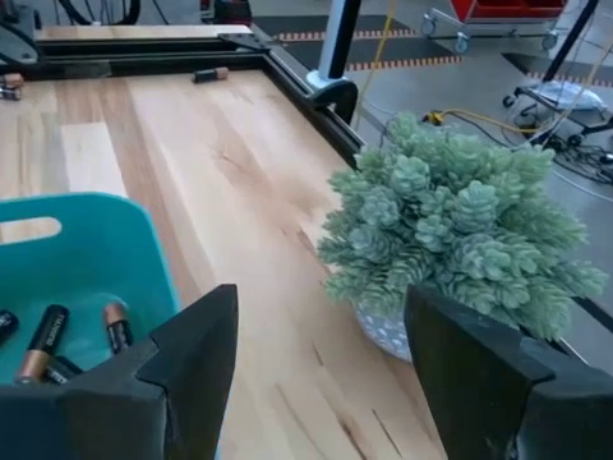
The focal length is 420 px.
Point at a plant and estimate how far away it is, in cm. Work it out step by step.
Location: (448, 224)
Edges: (342, 206), (576, 245)
Apparent size = √((576 - 342)² + (245 - 206)²) = 237 px
True size ≈ 12.0 cm
Depth = focal length × true size / apparent size = 420 × 12.0 / 237 = 21.3 cm
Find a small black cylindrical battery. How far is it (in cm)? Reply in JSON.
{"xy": [63, 366], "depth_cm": 23.3}
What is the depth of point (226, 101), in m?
0.509
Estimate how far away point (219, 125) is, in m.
0.463
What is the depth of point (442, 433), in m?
0.086
